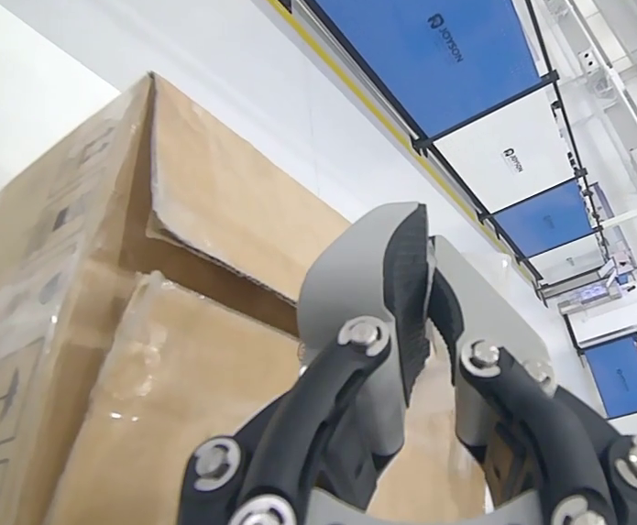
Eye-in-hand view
(1) Report the depth value at the surface at [414, 135].
A. 330 cm B. 200 cm
Solution: A
(2) how far away is the surface at [517, 241] from the camera in this shot
A. 316 cm B. 204 cm C. 490 cm
Solution: C
(3) What distance is there between the surface at [414, 135] and the surface at [585, 342]?
A. 1083 cm B. 278 cm C. 549 cm
Solution: C
(4) Please report the distance between the lens and the surface at [366, 65].
A. 270 cm B. 589 cm
Solution: A
(5) Between the surface at [361, 1] and the surface at [585, 342], what's closest to the camera?
A. the surface at [361, 1] B. the surface at [585, 342]
Solution: A
(6) Between the surface at [366, 65] and the surface at [360, 133], what's the distance?
A. 88 cm B. 50 cm
Solution: B
(7) So how far away from us is the surface at [360, 133] in this picture?
A. 84 cm B. 177 cm C. 256 cm D. 122 cm
Solution: C
